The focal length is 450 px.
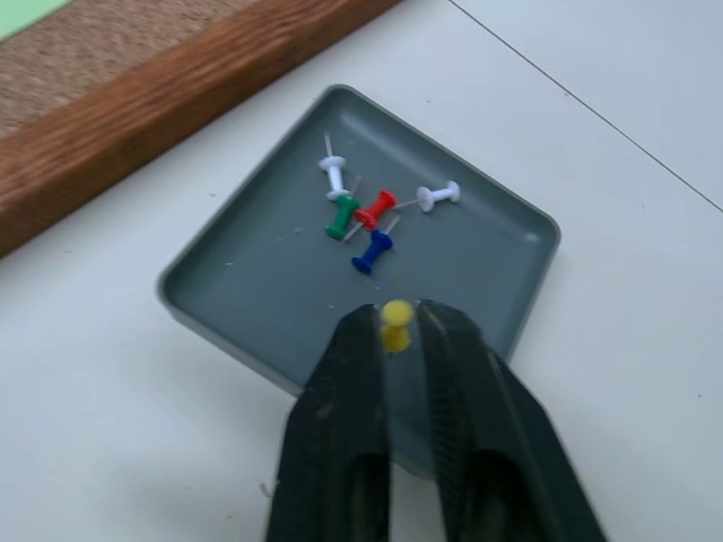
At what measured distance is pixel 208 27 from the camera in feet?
0.462

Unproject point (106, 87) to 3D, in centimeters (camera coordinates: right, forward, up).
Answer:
(-6.9, 12.2, 5.2)

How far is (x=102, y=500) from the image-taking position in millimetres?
100

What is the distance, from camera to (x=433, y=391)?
76 mm

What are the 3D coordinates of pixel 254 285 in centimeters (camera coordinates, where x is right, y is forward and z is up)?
(-2.8, 12.5, -0.3)

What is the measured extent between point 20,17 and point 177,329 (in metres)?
0.102

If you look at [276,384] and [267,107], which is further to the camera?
[267,107]

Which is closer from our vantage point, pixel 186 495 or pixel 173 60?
pixel 186 495

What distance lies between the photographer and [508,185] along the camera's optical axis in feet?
0.544

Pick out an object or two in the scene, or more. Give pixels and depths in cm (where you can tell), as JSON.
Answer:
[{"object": "yellow pushpin", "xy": [394, 322], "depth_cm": 9.4}, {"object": "grey tray", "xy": [486, 243]}]

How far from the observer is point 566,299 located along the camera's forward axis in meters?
0.156

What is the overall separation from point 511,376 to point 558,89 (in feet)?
0.563

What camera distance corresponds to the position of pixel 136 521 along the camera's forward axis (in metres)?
0.100

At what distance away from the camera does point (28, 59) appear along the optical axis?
0.122 metres

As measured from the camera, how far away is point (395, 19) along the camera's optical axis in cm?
18.0

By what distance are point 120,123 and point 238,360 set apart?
0.235 ft

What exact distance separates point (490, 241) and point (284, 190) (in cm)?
7.2
